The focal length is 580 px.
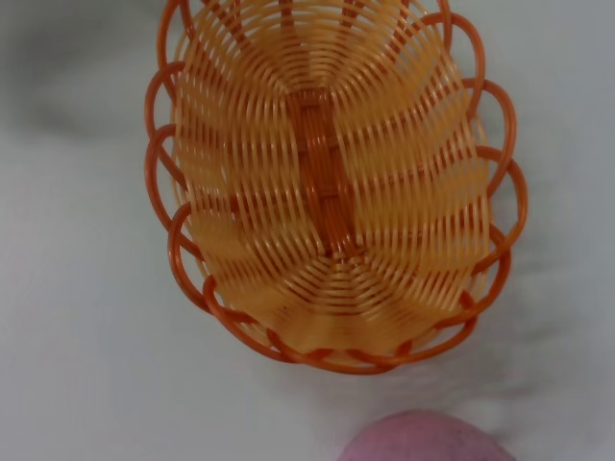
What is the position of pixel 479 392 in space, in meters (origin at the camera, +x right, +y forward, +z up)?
(0.059, 0.209, -0.057)

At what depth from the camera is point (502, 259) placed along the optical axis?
18.9 cm

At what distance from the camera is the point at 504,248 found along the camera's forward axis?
189mm

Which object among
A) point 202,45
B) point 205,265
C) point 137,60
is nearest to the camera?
point 205,265

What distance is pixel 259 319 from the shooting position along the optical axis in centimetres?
18.7

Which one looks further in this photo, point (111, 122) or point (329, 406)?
point (111, 122)

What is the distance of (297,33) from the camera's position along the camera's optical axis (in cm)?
24.7

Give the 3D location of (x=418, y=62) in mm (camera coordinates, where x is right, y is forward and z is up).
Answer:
(42, 234, 68)

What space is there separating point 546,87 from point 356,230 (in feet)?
0.366

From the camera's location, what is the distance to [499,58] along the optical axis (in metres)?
0.263

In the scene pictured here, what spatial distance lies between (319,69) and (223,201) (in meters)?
0.075

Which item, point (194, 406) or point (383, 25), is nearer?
point (194, 406)

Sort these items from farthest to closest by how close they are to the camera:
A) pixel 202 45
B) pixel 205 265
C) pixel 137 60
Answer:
pixel 137 60 > pixel 202 45 > pixel 205 265

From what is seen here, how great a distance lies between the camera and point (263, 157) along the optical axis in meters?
0.230

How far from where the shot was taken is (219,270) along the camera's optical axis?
192 mm

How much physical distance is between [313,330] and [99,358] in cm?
8.0

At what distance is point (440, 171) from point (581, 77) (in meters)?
0.093

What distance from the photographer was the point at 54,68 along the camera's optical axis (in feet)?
0.844

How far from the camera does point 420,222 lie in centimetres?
22.1

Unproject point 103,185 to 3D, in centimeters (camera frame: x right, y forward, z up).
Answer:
(-8.5, 23.7, 1.9)

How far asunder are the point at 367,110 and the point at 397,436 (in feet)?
0.419

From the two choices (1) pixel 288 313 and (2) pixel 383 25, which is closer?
(1) pixel 288 313

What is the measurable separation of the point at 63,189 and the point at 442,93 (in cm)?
15.5
